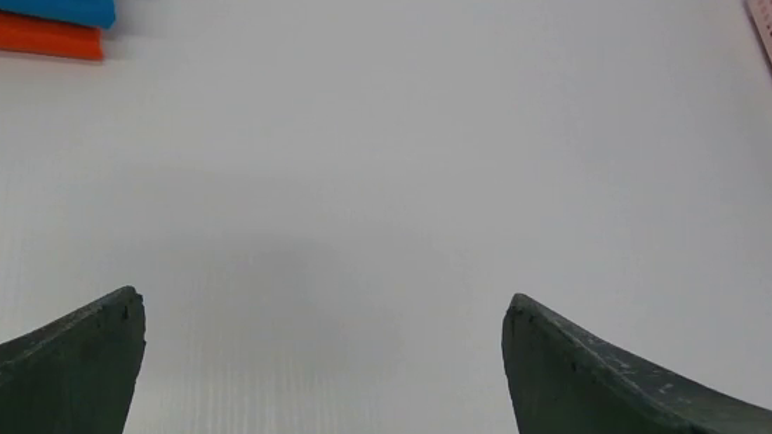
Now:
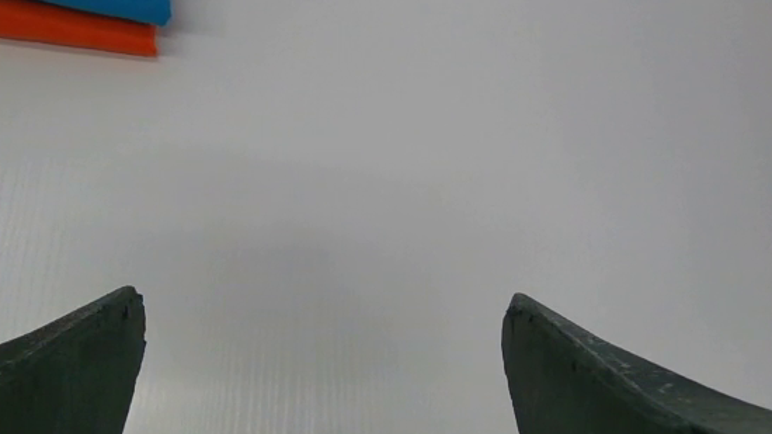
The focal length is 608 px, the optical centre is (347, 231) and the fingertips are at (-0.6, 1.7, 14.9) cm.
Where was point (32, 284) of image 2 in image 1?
out of view
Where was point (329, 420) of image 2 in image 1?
[303, 419]
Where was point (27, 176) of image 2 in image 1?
out of view
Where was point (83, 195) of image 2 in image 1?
[34, 204]
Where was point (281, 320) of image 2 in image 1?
[249, 323]
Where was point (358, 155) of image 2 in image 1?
[313, 156]
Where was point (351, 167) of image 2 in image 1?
[307, 169]
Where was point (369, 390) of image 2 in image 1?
[342, 389]
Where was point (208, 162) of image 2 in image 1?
[161, 166]
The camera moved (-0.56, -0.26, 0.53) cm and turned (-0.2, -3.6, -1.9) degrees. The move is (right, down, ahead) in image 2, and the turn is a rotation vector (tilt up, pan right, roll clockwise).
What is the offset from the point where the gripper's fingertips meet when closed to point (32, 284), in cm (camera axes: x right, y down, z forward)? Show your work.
Same point in image 1: out of view, so can't triangulate
Estimated depth ≈ 30.7 cm
Right of the camera = (x - centre x) · depth / focal length = (32 - 347) · 30.7 / 608 = -15.9 cm
Down from the camera = (y - centre y) · depth / focal length = (284 - 231) · 30.7 / 608 = 2.7 cm
Offset = (right, down, depth) - fingertips = (-15.9, 2.7, 30.7) - (-0.6, 1.7, 14.9) = (-15.3, 1.0, 15.8) cm
Between the fingers? no
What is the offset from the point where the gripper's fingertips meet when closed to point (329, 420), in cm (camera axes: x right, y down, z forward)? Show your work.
Same point in image 1: (303, 419)
Lens distortion: small
With the camera's turn undone = (303, 419) rotated by (0.2, 3.6, 1.9) degrees = (335, 415)
Shift in x = 335 - 329 = 6 px, too small to triangulate
Estimated depth ≈ 32.9 cm
Right of the camera = (x - centre x) · depth / focal length = (329 - 347) · 32.9 / 608 = -1.0 cm
Down from the camera = (y - centre y) · depth / focal length = (420 - 231) · 32.9 / 608 = 10.2 cm
Offset = (right, down, depth) - fingertips = (-1.0, 10.2, 32.9) - (-0.6, 1.7, 14.9) = (-0.4, 8.5, 18.0) cm
Between the fingers? no
